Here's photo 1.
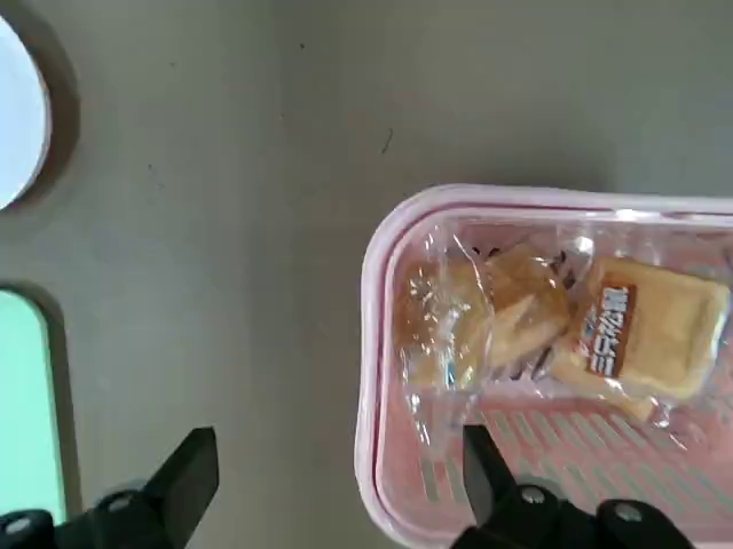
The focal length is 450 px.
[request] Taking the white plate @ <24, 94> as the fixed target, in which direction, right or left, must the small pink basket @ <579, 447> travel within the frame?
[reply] left
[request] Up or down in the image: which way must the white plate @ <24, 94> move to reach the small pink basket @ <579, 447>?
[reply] down
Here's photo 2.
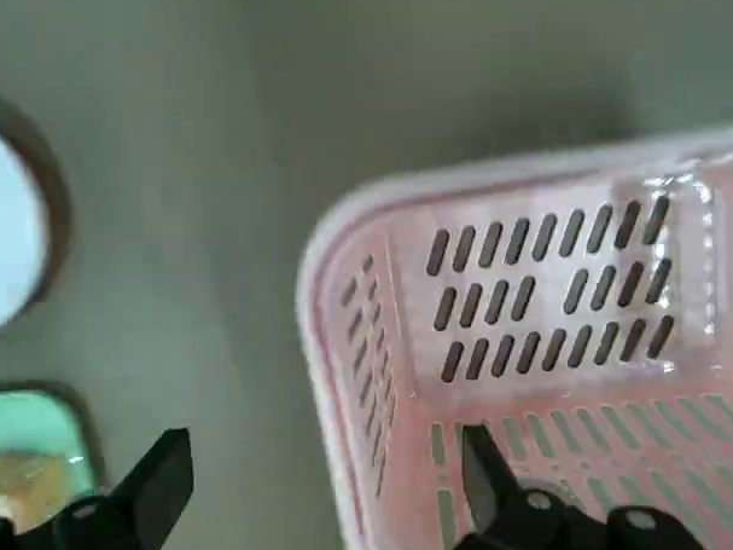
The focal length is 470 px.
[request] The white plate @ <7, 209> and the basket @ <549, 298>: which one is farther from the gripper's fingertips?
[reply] white plate
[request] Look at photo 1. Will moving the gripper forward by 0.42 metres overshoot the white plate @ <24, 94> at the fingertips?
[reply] yes
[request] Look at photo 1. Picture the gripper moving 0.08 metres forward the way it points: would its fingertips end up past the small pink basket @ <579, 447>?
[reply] no
